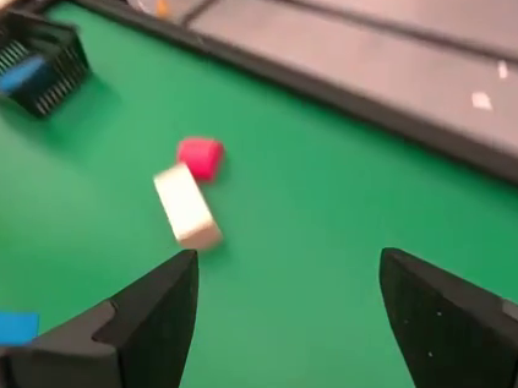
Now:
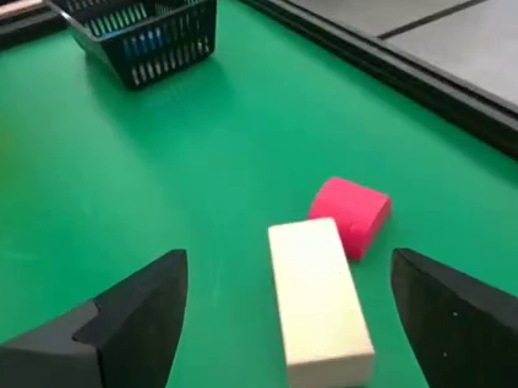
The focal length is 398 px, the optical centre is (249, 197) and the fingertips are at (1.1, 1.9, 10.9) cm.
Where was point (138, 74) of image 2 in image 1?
[42, 105]
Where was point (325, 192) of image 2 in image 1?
[181, 148]
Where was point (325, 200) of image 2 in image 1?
[182, 152]
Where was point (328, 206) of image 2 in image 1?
[184, 155]
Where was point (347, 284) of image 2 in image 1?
[196, 195]
